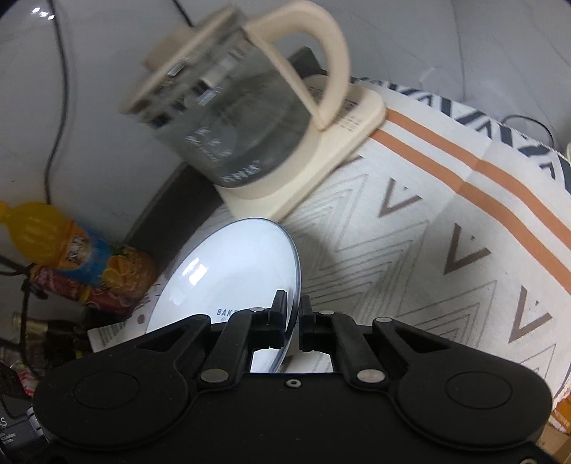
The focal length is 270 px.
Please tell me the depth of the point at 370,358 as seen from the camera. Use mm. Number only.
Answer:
65
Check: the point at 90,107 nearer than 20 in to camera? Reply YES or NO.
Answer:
YES
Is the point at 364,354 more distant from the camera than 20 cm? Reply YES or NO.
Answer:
NO
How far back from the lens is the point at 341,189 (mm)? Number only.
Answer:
271
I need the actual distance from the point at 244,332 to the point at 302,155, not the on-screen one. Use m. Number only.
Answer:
0.217
